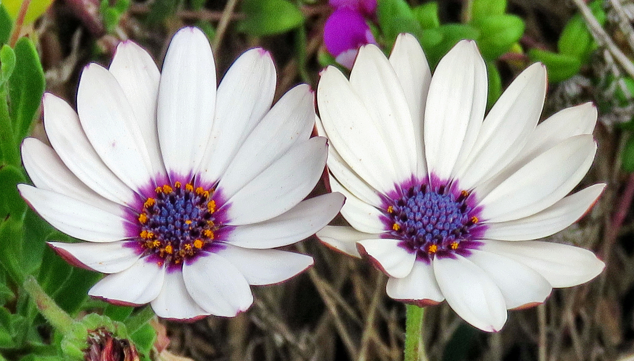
- What's the minimum gripper opening that fits around the white petal at [186, 101]? Report lengths in mm.
- 10 mm
- Give your best guess for how wide the blue flower center at [433, 221] is. Report lengths in mm.
- 17 mm
- Ignore everything else; how wide is the purple flower bud at [346, 35]? Report lengths in mm.
- 11 mm
- What's the actual width across the green stem at [48, 305]? Report lengths in mm.
- 3 mm
- Which of the green leaf at [24, 87] and the purple flower bud at [346, 35] is the camera farther from?
- the purple flower bud
